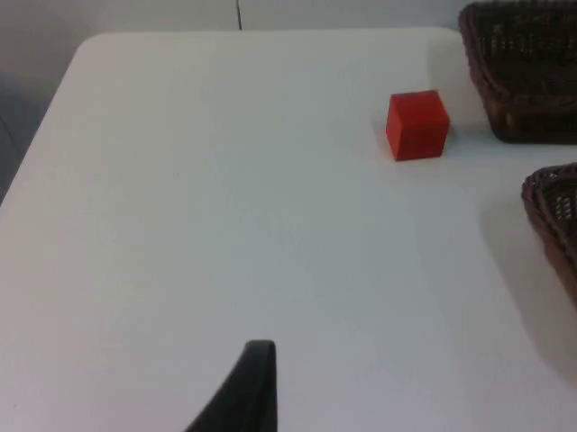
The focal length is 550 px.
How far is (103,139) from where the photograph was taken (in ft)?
2.02

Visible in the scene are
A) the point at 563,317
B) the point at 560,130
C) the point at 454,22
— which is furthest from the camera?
the point at 454,22

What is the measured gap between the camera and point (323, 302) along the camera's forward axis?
1.538 feet

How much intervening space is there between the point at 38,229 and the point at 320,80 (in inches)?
14.19

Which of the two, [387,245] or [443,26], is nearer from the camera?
[387,245]

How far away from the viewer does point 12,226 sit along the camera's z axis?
53.4 centimetres

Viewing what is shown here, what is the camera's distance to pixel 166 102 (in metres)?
0.66

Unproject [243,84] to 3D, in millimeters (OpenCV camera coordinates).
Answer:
(-58, -173, 674)

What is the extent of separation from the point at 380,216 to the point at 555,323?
0.571 ft

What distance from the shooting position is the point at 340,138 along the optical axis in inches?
23.80

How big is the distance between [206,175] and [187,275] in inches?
4.96

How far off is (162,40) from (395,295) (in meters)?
0.49

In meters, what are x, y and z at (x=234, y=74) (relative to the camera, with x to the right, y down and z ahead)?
(-0.071, -0.189, 0.688)

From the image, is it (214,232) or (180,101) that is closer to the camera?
(214,232)

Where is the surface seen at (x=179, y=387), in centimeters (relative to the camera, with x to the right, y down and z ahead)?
(-8.5, 12.3, 42.4)

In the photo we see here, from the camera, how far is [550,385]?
1.367 feet

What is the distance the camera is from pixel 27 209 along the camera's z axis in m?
0.55

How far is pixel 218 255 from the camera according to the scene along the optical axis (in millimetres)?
505

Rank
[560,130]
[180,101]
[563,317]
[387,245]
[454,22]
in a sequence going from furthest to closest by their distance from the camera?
[454,22]
[180,101]
[560,130]
[387,245]
[563,317]

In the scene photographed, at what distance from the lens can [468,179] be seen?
1.831 ft

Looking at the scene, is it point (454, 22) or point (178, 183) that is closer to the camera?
point (178, 183)

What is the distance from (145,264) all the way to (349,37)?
423 mm

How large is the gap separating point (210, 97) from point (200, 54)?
95 mm
